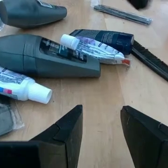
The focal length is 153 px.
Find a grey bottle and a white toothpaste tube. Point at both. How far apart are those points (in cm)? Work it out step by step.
Grey bottle: at (46, 60), depth ~ 15.0 cm
White toothpaste tube: at (2, 76), depth ~ 14.6 cm
Gap across the image ~ 4.5 cm
Depth gap = 15.0 - 14.6 = 0.4 cm
Straight-line distance = sqrt(gap across the image**2 + depth gap**2) = sqrt(4.5**2 + 0.4**2) = 4.5 cm
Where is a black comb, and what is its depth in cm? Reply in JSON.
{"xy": [156, 60], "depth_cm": 21.3}
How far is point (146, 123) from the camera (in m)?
0.07
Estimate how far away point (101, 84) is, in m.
0.18
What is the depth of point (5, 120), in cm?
13.6
